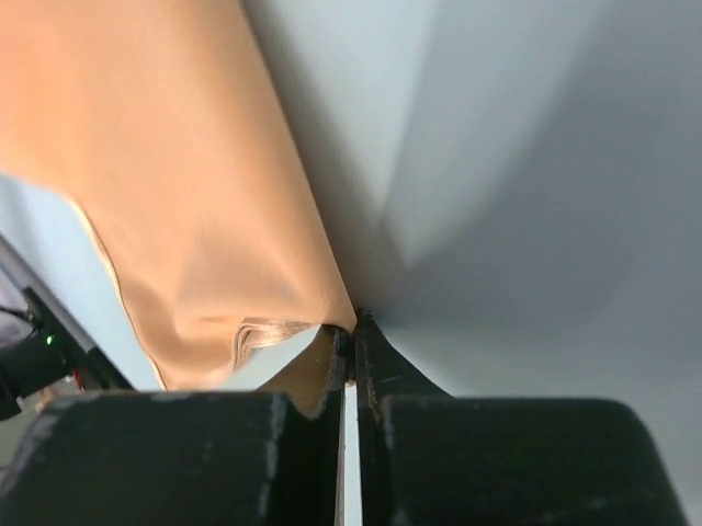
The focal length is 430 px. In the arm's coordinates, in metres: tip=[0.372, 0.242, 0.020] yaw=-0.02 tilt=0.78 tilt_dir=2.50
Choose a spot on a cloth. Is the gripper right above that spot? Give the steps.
Cloth: at (139, 109)
Where the gripper would land: (358, 310)
Offset right in the picture: about -0.121 m
Offset up in the picture: about 0.061 m
Picture right, in the arm's axes = (cos(yaw), sin(yaw)) = (cos(-0.02), sin(-0.02)) = (1.000, -0.020)
Picture up, in the arm's axes = (-sin(yaw), cos(yaw)) = (0.020, 1.000)
Move = offset right * picture right + offset up * picture up = -0.121 * (1.000, -0.020) + 0.061 * (0.020, 1.000) = (-0.120, 0.063) m
New position = tip + move = (0.372, 0.242) + (-0.120, 0.063) = (0.252, 0.305) m
Distance to move = sqrt((-0.120)^2 + 0.063^2) = 0.136 m
Lined up (within 0.02 m)? 0.136 >= 0.02, so no
